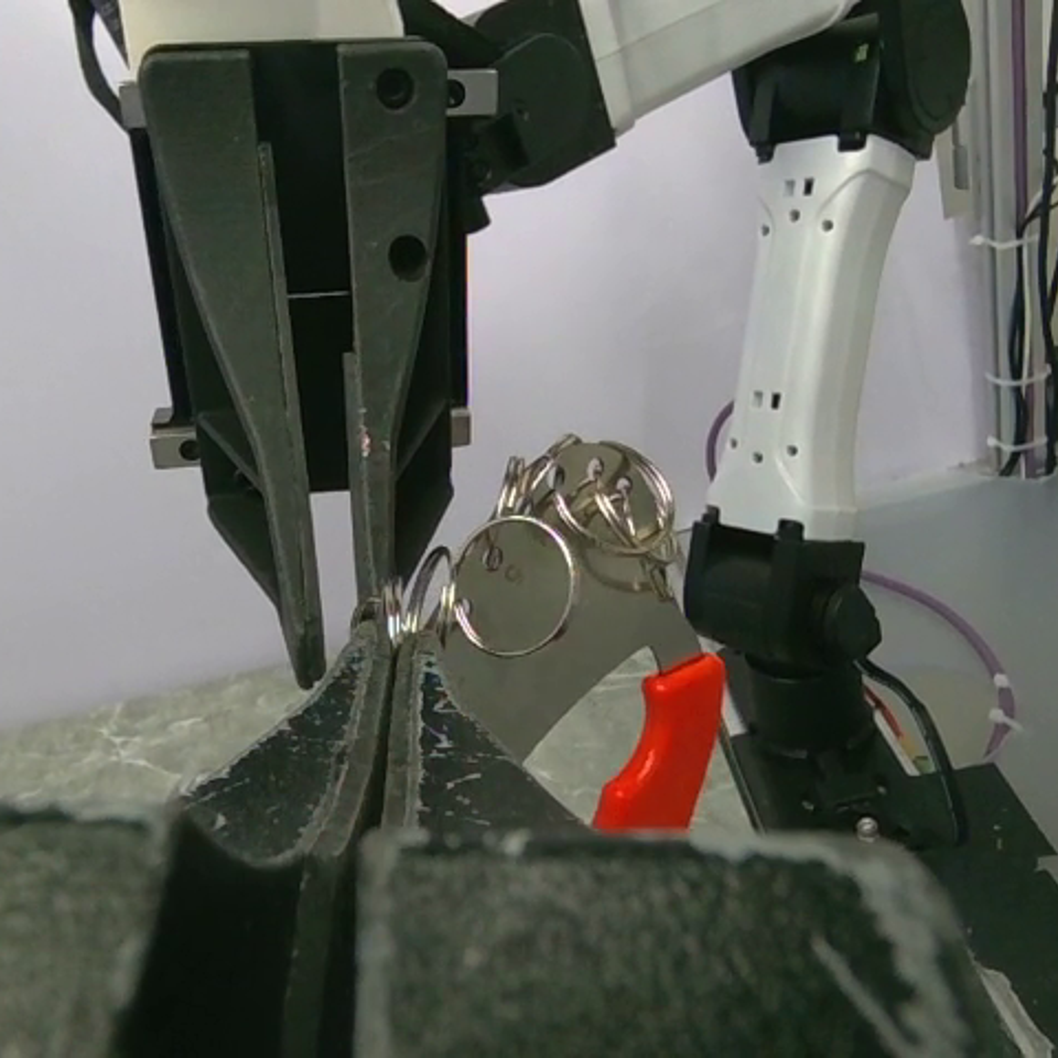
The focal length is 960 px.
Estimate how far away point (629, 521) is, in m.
0.17
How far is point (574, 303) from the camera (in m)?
0.74
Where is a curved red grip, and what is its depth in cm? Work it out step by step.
Location: (646, 799)
Endpoints: (639, 736), (708, 759)
Span in pixels = sqrt((708 - 639)^2 + (759 - 736)^2) = 73 px
Actual span ≈ 1.4 cm
Distance = focal length * actual span / span in pixels = 960 * 1.4 / 73 = 18.4 cm
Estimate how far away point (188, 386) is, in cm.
21.8
